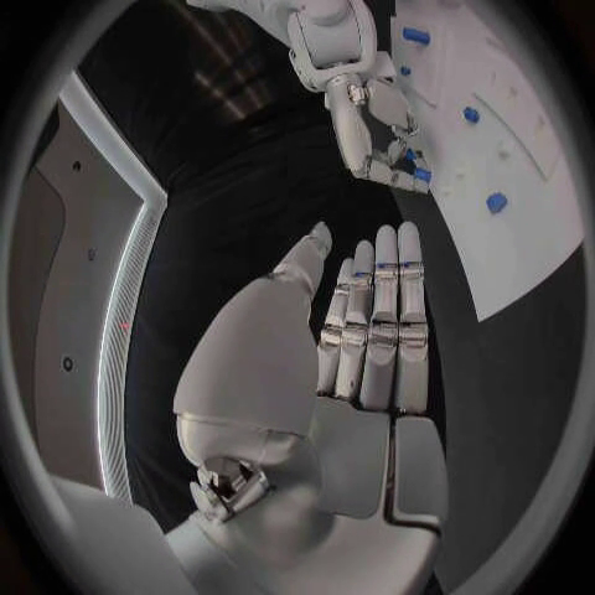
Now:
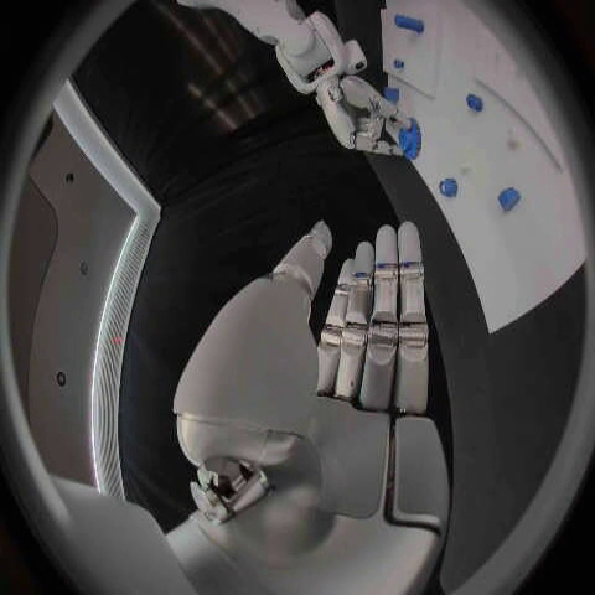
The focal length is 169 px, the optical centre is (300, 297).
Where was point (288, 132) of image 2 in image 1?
[295, 123]
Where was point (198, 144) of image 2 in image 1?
[206, 133]
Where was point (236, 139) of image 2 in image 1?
[243, 128]
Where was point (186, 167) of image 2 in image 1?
[193, 156]
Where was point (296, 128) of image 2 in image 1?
[304, 119]
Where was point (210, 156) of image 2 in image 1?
[217, 145]
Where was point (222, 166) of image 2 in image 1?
[229, 155]
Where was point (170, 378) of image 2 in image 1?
[176, 362]
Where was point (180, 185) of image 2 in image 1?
[186, 173]
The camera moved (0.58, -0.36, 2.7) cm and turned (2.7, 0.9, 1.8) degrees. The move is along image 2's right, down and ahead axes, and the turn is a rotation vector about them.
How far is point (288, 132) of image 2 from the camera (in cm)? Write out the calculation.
Same point in image 1: (295, 123)
Lens distortion: small
With the camera's turn undone = (295, 123) rotated by (-2.7, -0.9, -1.8) degrees = (288, 139)
Shift in y = 139 - 132 = 7 px, too small to triangulate
Estimated depth ≈ 106.7 cm
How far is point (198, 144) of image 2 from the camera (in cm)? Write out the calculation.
Same point in image 1: (206, 133)
Lens distortion: too large to triangulate
Estimated depth ≈ 97.7 cm
